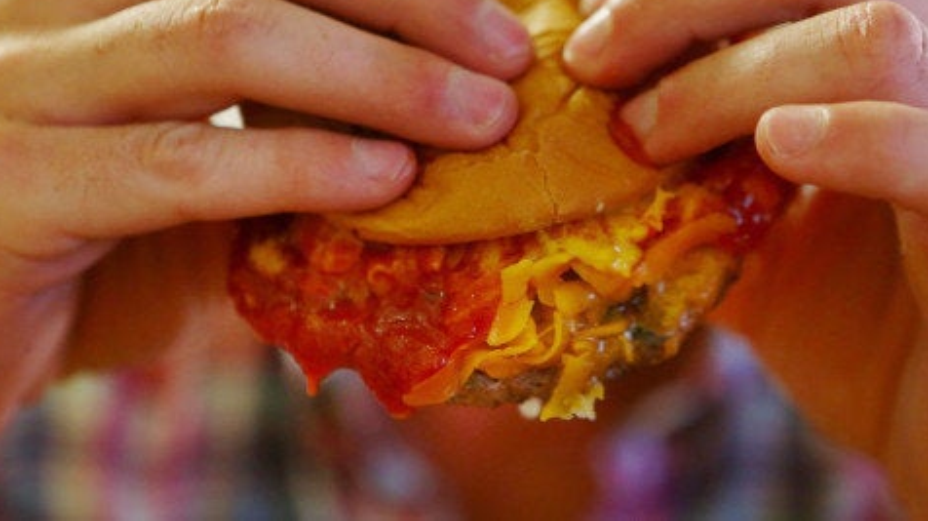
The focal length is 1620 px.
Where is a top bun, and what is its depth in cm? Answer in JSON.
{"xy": [544, 131], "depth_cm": 31.6}
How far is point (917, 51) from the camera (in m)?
0.298
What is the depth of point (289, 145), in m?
0.311
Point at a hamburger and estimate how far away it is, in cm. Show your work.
Pixel: (513, 240)
Edge pixels: (291, 354), (747, 143)
Span in the image = sqrt((747 - 291)^2 + (354 - 143)^2) = 502 px
Actual span: about 9.8 cm
Distance from the camera = focal length * actual span / span in the image = 1620 * 9.8 / 502 = 31.6 cm
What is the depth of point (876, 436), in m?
0.390
